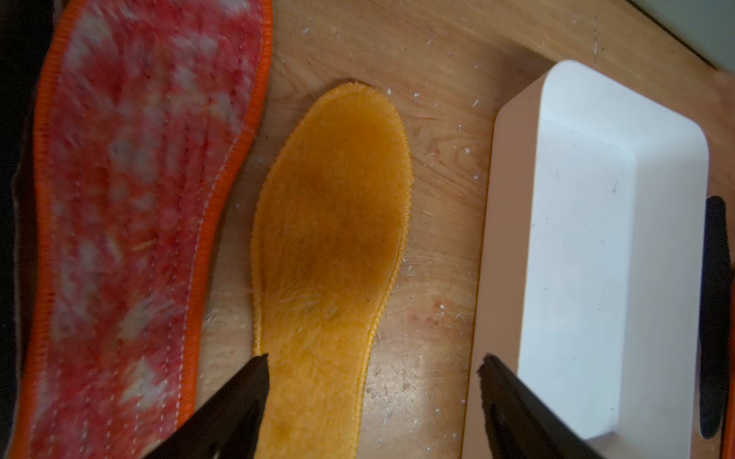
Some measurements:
I need to center on the shallow white plastic storage box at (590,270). Shift left or right?
Right
TCP to the red-and-white mottled insole at (151,90), side/vertical/depth components?
Left: 9.3 centimeters, then up: 8.6 centimeters, then forward: 5.9 centimeters
For the gripper to line up with the fuzzy amber-yellow foot-shaped insole at (330,228), what vertical move in the tool frame is needed?
Up: 2.4 centimeters
Operator check: the fuzzy amber-yellow foot-shaped insole at (330,228) left or right of TCP?
Left
In the approach direction, what's the distance between the fingertips and the shallow white plastic storage box?
11.2 centimeters
